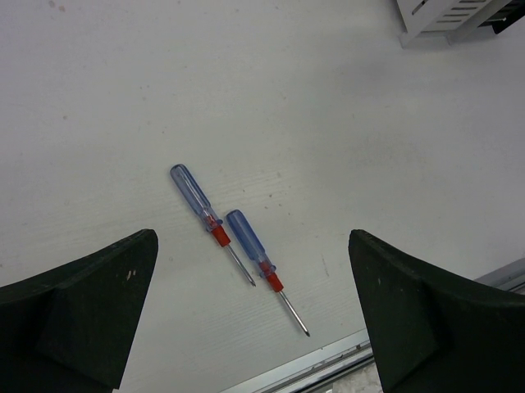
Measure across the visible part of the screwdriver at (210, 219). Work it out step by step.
Actual size ≈ 15.6 cm
Edges: (175, 166), (254, 286)
Apparent size = sqrt((254 - 175)^2 + (286 - 166)^2) = 144 px
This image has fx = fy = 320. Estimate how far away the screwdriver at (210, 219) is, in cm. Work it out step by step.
Depth = focal length * actual size / apparent size = 320 * 15.6 / 144 = 34.7 cm
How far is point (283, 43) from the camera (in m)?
0.430
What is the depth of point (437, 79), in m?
0.500
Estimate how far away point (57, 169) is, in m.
0.322
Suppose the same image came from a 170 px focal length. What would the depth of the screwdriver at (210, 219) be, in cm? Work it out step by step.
Depth = focal length * actual size / apparent size = 170 * 15.6 / 144 = 18.4 cm
